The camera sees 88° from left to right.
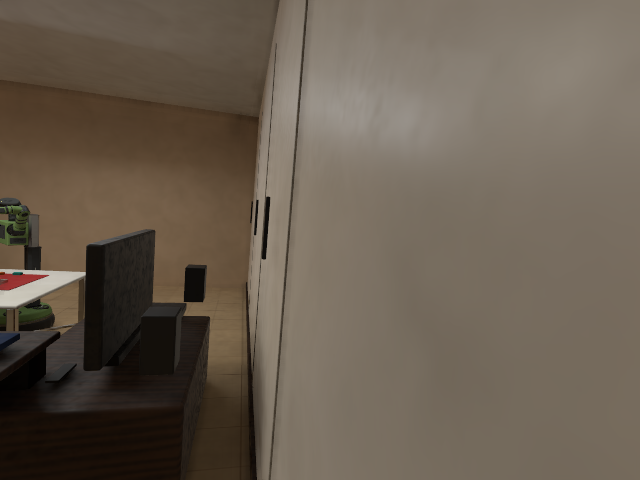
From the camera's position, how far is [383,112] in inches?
16.25

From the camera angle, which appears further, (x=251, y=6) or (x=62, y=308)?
(x=62, y=308)

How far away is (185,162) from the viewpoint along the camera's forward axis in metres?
5.545

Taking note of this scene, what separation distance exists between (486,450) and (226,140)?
19.611 ft

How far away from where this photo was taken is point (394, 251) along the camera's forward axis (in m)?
0.359

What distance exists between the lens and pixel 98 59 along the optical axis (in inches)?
150.24

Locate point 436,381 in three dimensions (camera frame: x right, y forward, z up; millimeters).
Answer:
(94, 270, -115)

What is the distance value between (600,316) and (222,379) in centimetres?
309.1

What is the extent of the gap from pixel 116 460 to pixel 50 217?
5120 mm

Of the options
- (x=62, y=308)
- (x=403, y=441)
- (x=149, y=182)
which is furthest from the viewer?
(x=149, y=182)

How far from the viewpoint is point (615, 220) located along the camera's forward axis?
148 millimetres

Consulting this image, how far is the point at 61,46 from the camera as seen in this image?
3.552 m

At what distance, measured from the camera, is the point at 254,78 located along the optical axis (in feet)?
13.065

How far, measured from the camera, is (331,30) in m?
0.723

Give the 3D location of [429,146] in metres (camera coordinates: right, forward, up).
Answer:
(0.100, 0.303, 0.085)

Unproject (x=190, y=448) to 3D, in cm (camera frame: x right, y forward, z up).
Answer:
(-75.2, 193.8, -121.1)

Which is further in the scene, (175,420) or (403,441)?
(175,420)

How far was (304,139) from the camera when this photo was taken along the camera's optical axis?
3.201 feet

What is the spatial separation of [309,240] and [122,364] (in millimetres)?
1676

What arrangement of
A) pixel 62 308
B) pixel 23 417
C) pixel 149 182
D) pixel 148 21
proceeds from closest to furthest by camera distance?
pixel 23 417, pixel 148 21, pixel 62 308, pixel 149 182

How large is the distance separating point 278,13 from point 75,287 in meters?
5.000

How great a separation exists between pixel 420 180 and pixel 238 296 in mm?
5400

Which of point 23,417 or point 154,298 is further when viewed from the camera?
point 154,298
